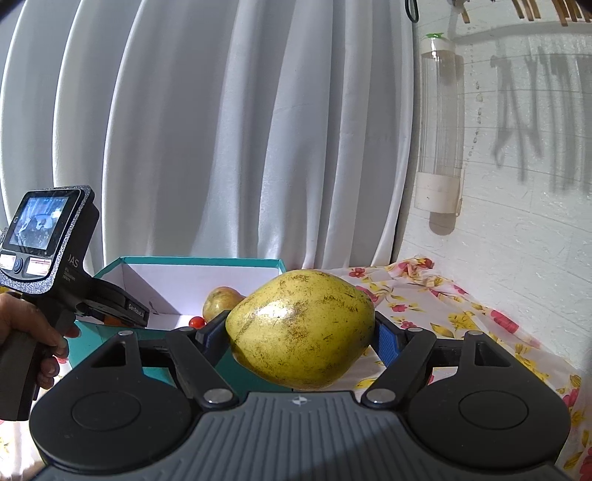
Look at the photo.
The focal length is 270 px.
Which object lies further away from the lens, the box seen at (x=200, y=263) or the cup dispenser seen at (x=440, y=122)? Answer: The cup dispenser.
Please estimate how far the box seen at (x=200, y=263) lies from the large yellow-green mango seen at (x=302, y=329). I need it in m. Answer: Roughly 0.36 metres.
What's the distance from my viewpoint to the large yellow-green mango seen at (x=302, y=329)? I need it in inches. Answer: Roughly 4 inches.
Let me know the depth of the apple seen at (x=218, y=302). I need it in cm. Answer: Roughly 39 centimetres.
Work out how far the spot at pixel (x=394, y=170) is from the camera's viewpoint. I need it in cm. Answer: Roughly 67 centimetres.
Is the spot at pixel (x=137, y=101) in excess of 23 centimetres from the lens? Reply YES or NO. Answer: YES.
